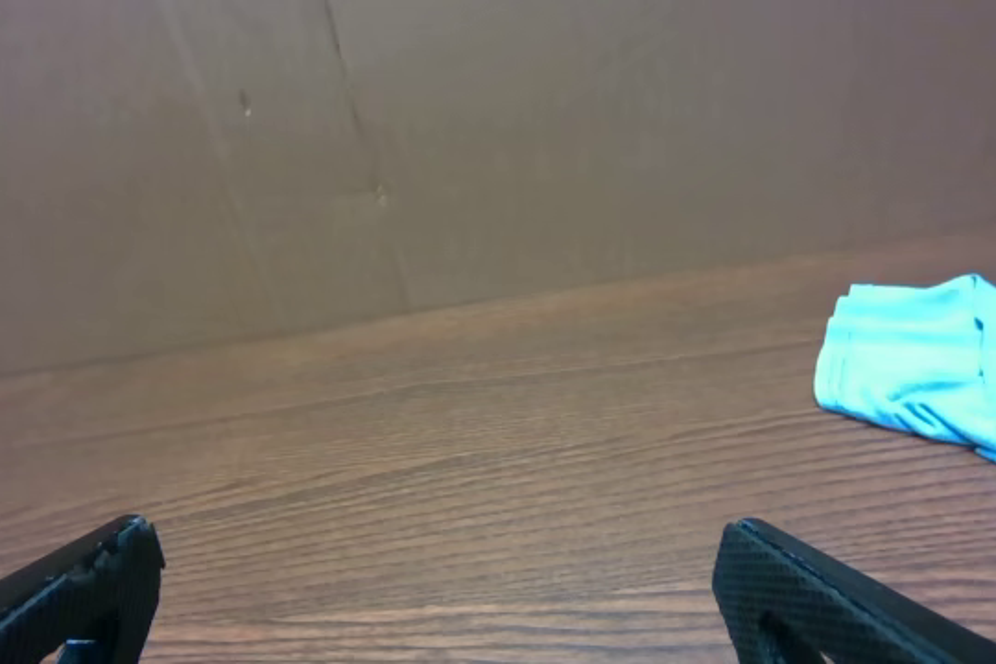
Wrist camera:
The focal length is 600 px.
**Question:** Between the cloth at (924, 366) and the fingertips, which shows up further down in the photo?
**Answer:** the fingertips

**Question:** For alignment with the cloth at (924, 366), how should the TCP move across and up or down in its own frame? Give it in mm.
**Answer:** right: 308 mm, then down: 106 mm

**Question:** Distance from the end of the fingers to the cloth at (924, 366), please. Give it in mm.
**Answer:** ~419 mm

